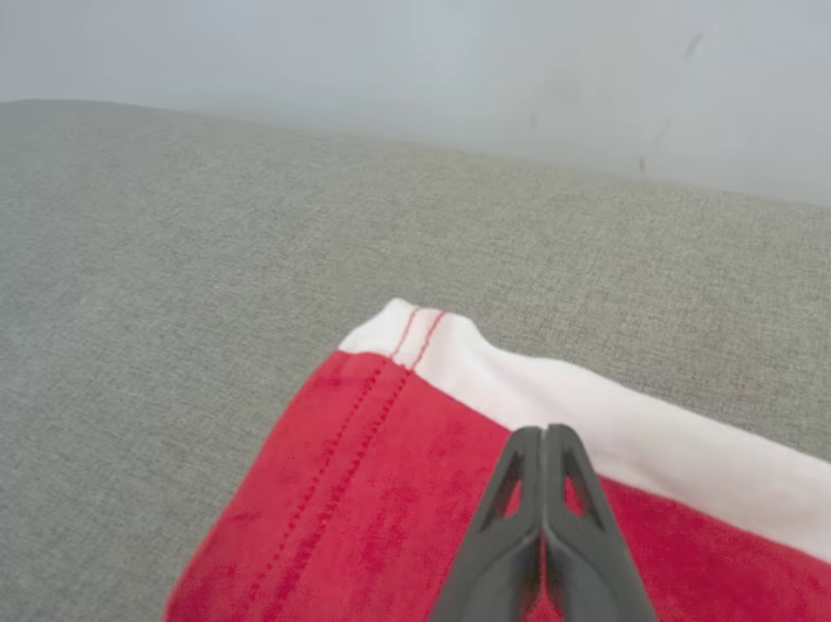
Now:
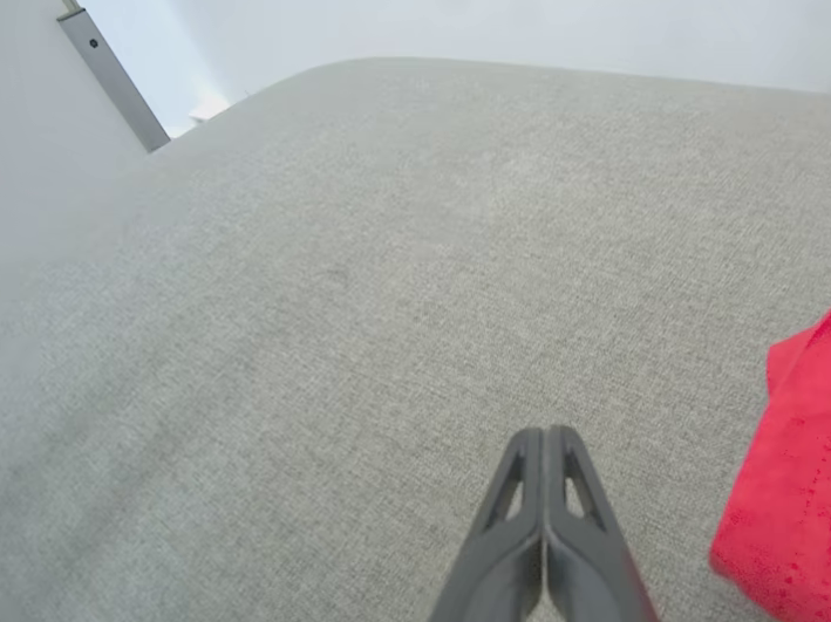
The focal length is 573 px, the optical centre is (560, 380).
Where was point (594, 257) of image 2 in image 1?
[128, 454]
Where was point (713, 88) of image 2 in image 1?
[349, 167]
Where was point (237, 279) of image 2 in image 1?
out of view
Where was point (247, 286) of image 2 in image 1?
out of view
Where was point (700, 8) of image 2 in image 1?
[391, 32]
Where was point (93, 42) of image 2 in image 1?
out of view
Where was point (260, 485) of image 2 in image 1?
out of view
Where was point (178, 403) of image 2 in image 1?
out of view
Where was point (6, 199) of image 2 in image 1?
out of view
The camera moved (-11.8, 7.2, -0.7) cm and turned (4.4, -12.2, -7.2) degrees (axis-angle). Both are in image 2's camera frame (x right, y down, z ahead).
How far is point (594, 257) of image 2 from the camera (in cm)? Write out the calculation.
Match in image 1: (128, 454)
Lens distortion: too large to triangulate
Estimated depth ≈ 22.0 cm
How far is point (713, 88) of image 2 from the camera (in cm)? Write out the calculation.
Match in image 1: (349, 167)
Lens distortion: small
Corrected for the turn = (349, 167) rotated by (-4.4, 12.2, 7.2) degrees = (506, 209)
Shift in x = 506 - 713 = -207 px
Pixels from centre = 506 - 560 = -54 px
Depth = (focal length × move right - pixels from centre × move ahead) / shift = (573 × (-11.8) - (-54) × (-0.7)) / (-207) = (-6761.4 - 37.8) / (-207) = -6799.2 / (-207) = 32.8 cm
